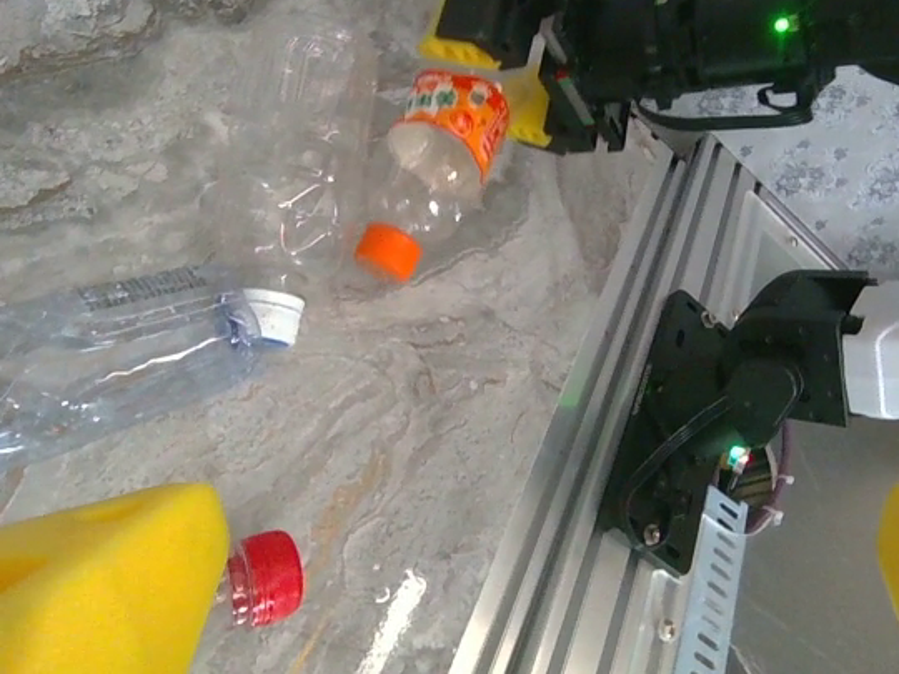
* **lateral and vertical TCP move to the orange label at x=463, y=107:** 5 cm to the left / 0 cm up.
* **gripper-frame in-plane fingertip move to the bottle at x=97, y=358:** 16 cm to the left / 5 cm down.
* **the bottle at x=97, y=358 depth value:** 23 cm.
